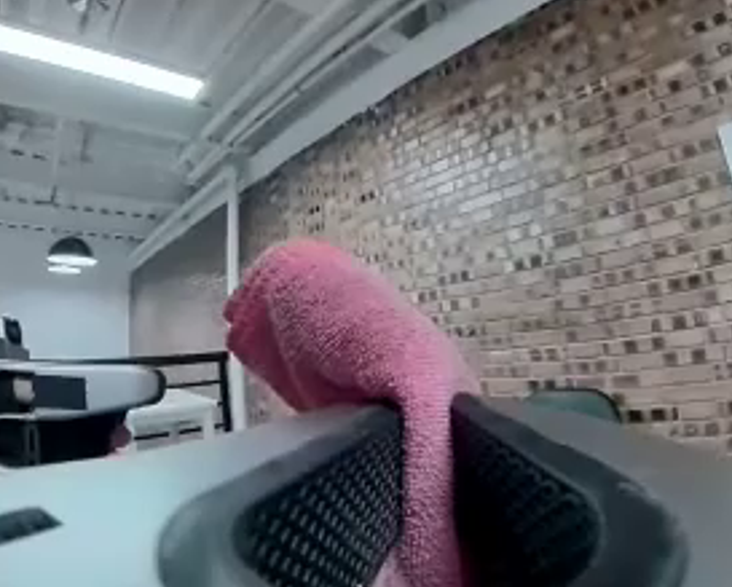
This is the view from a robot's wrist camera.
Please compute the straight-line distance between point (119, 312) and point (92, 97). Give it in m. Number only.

3.17

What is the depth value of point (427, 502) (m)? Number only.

0.10

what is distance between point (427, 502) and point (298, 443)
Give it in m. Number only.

0.04

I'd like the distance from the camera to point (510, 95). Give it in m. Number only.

1.53

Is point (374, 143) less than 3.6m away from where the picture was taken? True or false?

true

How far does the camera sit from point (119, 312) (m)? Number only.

5.00

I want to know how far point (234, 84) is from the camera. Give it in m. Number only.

2.82

